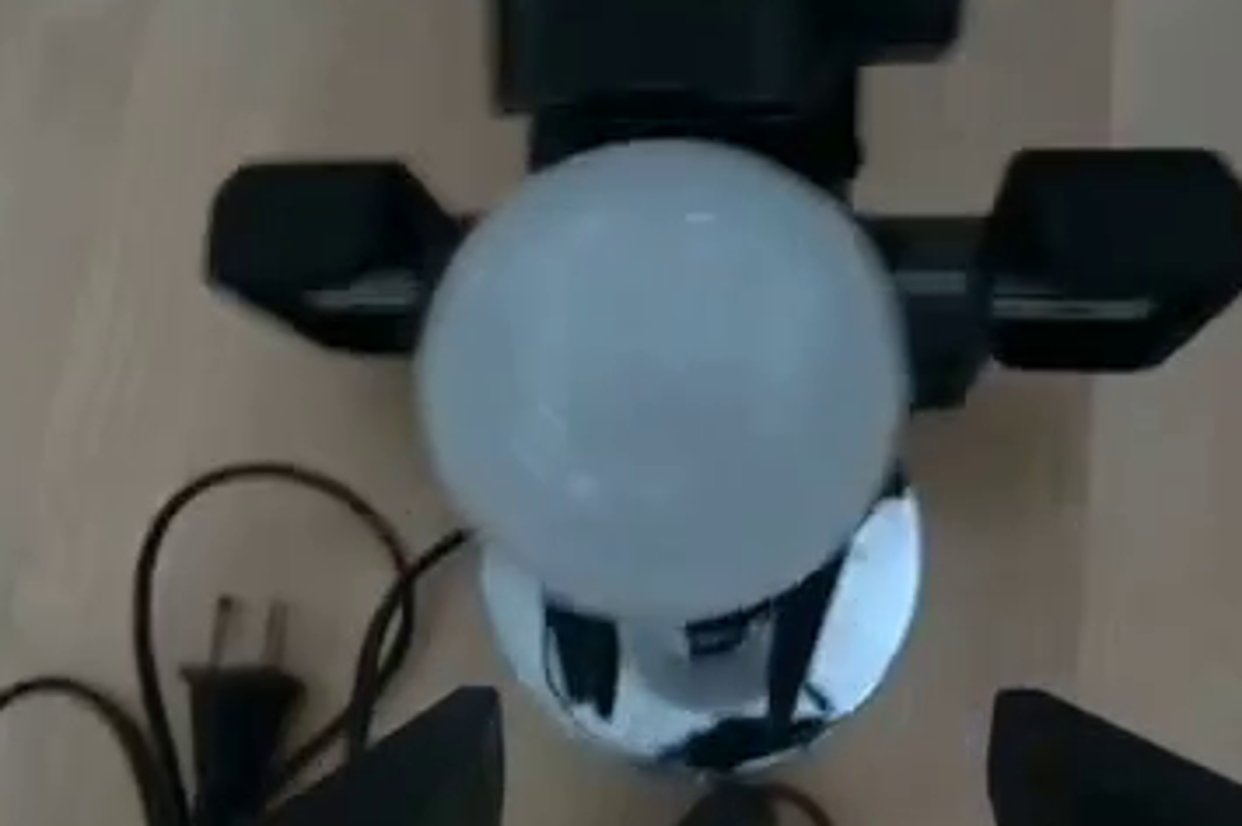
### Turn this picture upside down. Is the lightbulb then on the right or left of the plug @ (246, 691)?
left

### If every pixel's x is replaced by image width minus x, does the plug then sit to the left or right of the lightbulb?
right

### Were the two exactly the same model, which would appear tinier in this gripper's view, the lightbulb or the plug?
the plug

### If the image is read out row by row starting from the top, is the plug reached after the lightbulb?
yes

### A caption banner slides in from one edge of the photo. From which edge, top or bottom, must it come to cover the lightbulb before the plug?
top

